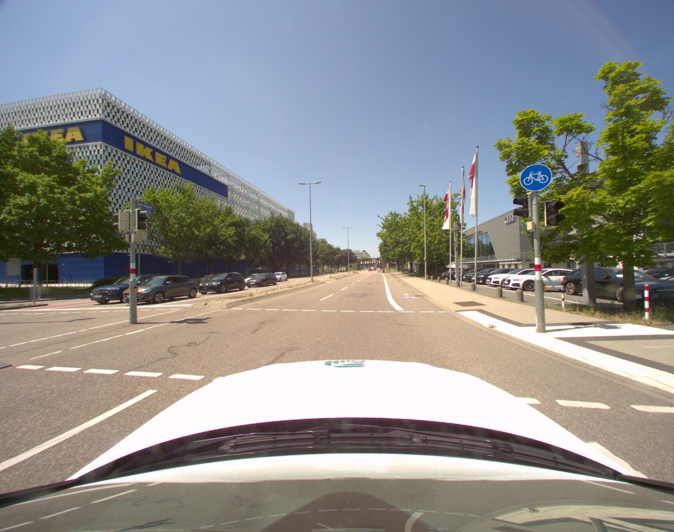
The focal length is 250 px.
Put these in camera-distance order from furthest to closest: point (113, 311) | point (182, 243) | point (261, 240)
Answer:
point (261, 240) > point (182, 243) > point (113, 311)

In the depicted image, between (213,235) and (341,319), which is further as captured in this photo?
(213,235)

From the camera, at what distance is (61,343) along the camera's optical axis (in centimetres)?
535

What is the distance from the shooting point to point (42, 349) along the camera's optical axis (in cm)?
496

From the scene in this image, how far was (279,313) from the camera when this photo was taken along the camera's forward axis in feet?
28.2

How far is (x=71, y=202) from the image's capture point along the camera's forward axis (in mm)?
22337

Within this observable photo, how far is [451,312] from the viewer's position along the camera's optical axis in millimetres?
8502

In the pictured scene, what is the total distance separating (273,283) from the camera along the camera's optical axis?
28081 millimetres

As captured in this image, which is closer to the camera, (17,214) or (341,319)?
(341,319)

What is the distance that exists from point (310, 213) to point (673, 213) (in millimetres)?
23143

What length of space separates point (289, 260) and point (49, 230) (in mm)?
51563

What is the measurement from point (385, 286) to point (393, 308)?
12.5 metres

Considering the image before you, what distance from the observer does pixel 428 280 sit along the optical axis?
25.8m

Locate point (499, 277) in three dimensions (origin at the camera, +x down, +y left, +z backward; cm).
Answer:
(89, -1110, -1770)

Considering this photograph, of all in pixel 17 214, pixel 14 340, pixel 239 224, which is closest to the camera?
pixel 14 340

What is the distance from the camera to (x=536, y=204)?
852cm

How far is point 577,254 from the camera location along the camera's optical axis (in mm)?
7111

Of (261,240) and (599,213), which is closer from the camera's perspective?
(599,213)

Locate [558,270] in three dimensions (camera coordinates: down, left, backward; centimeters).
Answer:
(33, -1279, -1490)

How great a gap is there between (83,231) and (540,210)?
121ft

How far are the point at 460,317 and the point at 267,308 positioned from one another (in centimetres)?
670

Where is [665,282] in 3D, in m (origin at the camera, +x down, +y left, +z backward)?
(0.53, -9.83, -7.66)

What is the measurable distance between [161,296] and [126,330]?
812 cm
